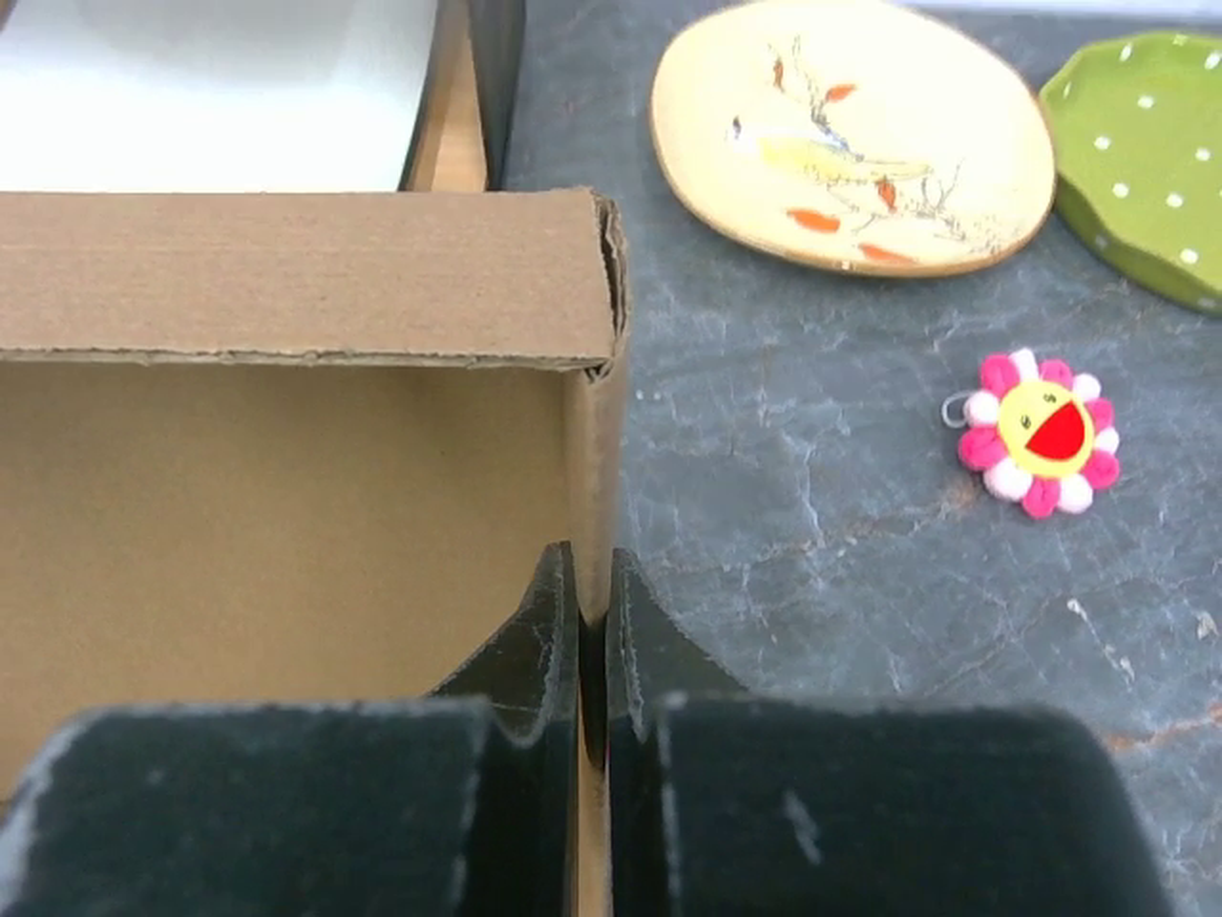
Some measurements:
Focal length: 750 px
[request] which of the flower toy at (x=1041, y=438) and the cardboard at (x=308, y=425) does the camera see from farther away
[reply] the flower toy
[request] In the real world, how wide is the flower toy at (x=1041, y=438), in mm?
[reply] 64 millimetres
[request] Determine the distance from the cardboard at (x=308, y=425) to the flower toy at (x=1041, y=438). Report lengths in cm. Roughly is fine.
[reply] 26 centimetres
